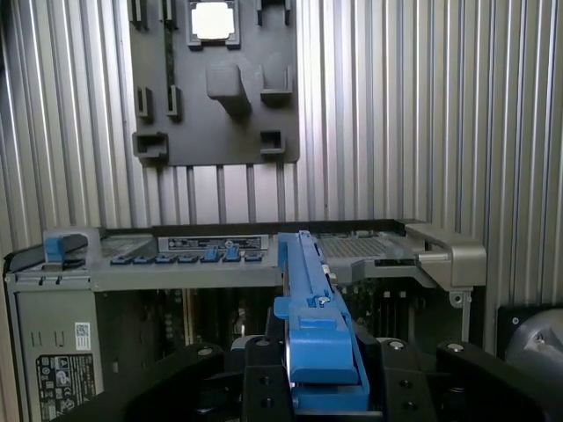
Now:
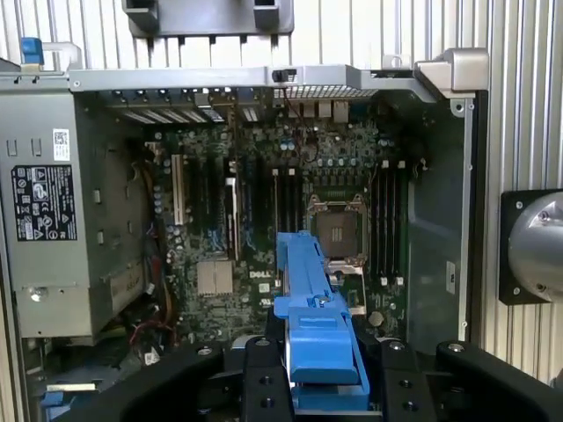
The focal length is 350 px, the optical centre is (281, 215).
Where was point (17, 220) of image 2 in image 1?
[41, 403]
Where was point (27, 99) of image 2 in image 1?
[51, 297]
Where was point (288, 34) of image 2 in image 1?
[294, 162]
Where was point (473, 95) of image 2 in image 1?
[471, 289]
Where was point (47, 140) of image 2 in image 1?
[70, 332]
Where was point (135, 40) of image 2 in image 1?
[145, 168]
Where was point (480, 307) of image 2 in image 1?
out of view
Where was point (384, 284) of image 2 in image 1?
hidden
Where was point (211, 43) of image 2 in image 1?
[218, 169]
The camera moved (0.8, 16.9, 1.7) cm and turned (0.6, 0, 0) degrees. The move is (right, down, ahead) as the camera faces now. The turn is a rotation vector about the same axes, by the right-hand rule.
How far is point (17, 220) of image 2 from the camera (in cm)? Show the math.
In image 1: (41, 403)
Lens distortion: small
Without the rotation = (41, 403) rotated by (-0.6, 0, 0) degrees = (40, 408)
Shift in y = 408 - 220 = 188 px
Pixels from centre = 408 - 215 = 193 px
Depth = (focal length × move down - pixels from centre × move ahead) / shift = (350 × 16.9 - 193 × 1.7) / 188 = (5915 - 328.1) / 188 = 5586.9 / 188 = 29.7 cm
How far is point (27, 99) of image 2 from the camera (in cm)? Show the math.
In image 1: (51, 297)
Lens distortion: small
Without the rotation = (51, 297) rotated by (-0.6, 0, 0) degrees = (50, 301)
Shift in y = 301 - 99 = 202 px
Pixels from centre = 301 - 215 = 86 px
Depth = (focal length × move down - pixels from centre × move ahead) / shift = (350 × 16.9 - 86 × 1.7) / 202 = (5915 - 146.2) / 202 = 5768.8 / 202 = 28.6 cm
